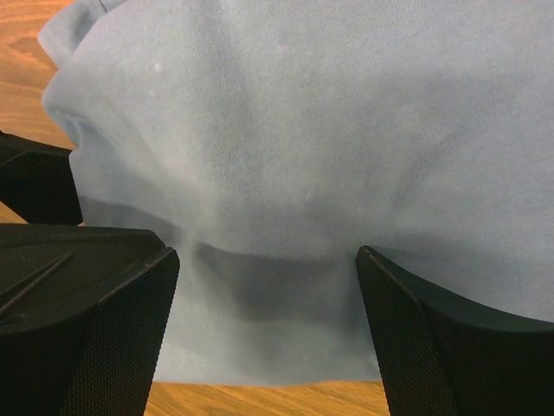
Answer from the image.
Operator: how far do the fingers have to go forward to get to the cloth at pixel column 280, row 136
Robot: 0.043 metres.
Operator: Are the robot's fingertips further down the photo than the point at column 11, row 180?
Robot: Yes.
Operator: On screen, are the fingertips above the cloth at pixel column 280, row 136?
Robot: No.
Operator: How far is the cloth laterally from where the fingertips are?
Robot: Right by 0.007 metres.
